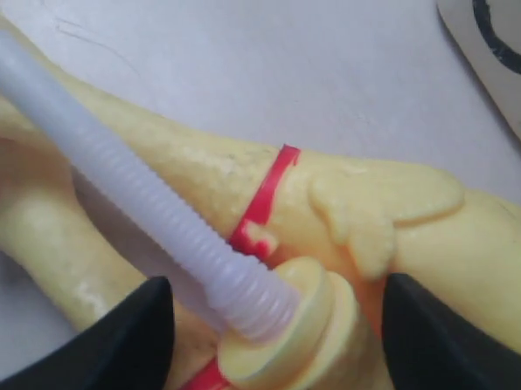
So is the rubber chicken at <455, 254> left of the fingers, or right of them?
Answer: Right
